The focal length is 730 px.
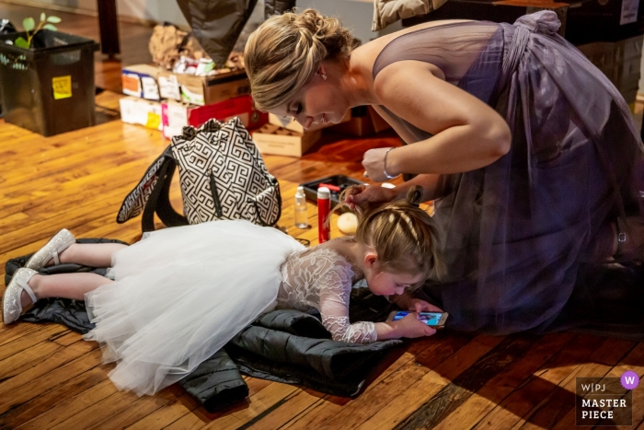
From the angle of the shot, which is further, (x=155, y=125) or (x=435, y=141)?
(x=155, y=125)

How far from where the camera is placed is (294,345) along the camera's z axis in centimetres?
177

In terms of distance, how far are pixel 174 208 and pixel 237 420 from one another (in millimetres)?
1297

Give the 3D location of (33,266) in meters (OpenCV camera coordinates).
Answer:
(-0.86, 0.15, 2.19)

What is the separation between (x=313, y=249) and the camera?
6.56 feet

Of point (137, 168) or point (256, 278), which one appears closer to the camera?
point (256, 278)

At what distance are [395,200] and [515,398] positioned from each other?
0.58 meters

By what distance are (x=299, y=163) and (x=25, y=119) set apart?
1.44 meters

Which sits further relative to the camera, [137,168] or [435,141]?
[137,168]

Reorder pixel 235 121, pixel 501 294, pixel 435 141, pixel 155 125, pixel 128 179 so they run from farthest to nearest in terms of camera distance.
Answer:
1. pixel 155 125
2. pixel 128 179
3. pixel 235 121
4. pixel 501 294
5. pixel 435 141

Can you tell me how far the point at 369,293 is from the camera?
210 centimetres

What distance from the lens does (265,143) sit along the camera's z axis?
11.1ft

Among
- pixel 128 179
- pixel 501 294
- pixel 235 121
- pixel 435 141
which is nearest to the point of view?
pixel 435 141

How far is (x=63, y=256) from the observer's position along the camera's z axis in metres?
2.21

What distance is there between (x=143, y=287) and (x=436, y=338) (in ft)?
2.57

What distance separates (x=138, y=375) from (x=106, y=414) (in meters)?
0.12

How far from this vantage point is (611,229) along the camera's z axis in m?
1.90

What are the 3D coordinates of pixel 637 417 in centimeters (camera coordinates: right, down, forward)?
(70, 45, 163)

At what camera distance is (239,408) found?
67.0 inches

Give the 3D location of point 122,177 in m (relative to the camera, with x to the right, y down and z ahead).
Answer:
(-0.84, -0.16, 3.08)

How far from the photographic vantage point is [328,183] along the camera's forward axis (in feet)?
9.63

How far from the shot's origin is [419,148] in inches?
63.9

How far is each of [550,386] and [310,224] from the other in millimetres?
1149
